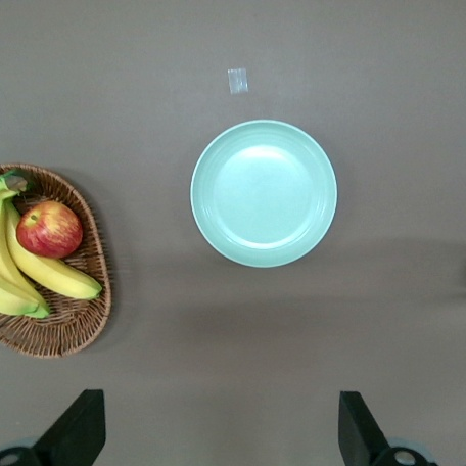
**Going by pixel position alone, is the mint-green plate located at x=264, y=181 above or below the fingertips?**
above

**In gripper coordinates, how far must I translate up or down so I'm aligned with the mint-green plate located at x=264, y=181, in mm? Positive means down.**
-122

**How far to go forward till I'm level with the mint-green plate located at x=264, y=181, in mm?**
396

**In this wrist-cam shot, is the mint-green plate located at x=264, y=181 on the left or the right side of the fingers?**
right

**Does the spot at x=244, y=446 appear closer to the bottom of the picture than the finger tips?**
yes

